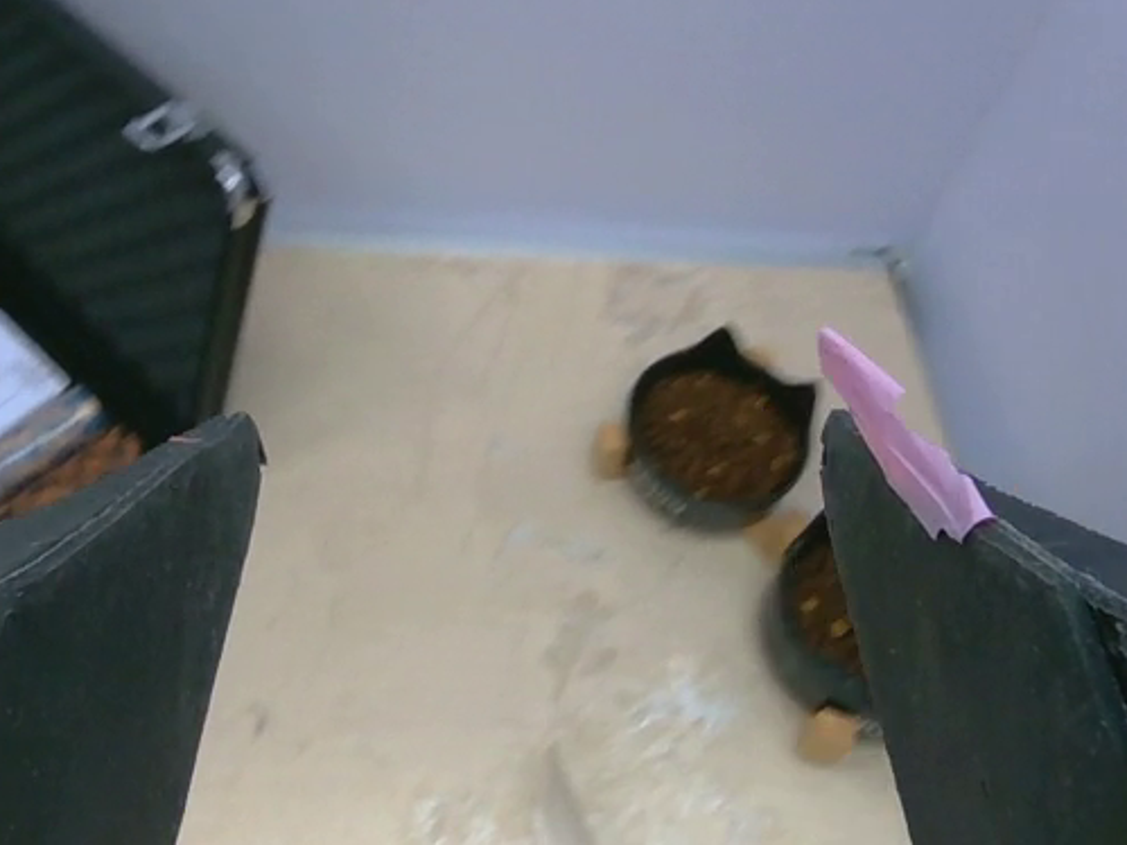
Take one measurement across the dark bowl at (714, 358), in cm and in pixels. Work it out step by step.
Actual size ≈ 12.4 cm
Edges: (662, 516), (757, 367)
Apparent size = √((757 - 662)² + (516 - 367)²) = 177 px
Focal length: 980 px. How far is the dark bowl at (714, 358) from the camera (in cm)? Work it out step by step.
Distance from the camera = focal length × actual size / apparent size = 980 × 12.4 / 177 = 68.7 cm
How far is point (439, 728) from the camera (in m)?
0.570
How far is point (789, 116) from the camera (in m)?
0.741
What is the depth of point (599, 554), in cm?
64.9
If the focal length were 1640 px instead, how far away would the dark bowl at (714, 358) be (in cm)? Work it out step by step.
Distance from the camera = focal length × actual size / apparent size = 1640 × 12.4 / 177 = 114.9 cm
